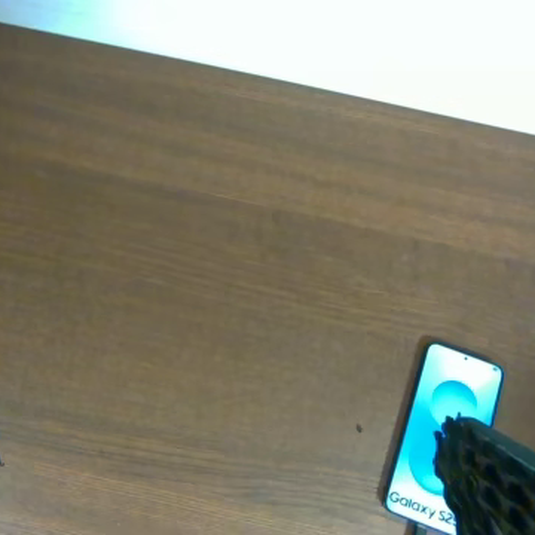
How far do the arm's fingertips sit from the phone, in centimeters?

The fingertips are 42.4 cm from the phone.

